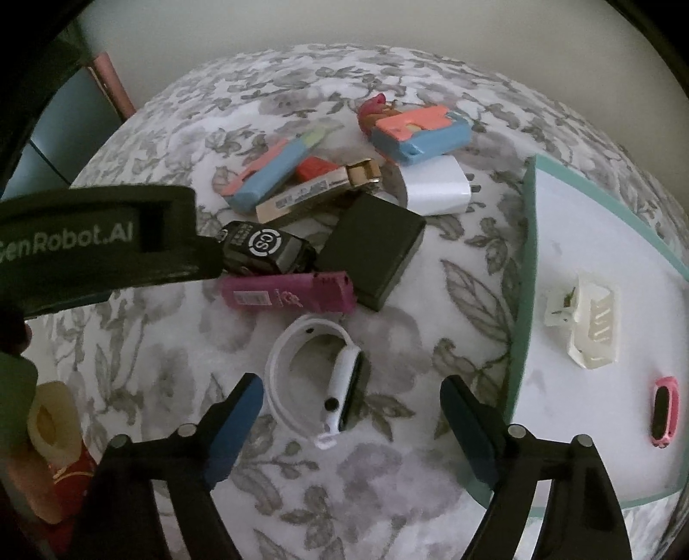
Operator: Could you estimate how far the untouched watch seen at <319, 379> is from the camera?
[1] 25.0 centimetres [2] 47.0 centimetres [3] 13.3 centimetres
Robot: 3
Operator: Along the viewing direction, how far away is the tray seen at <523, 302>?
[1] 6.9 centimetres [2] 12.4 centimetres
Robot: 2
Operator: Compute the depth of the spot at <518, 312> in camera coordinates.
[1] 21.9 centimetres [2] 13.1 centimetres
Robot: 2
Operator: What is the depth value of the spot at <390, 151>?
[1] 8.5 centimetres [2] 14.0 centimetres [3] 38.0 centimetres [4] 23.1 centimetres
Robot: 2
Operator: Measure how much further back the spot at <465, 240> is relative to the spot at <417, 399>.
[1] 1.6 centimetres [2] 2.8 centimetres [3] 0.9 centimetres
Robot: 2
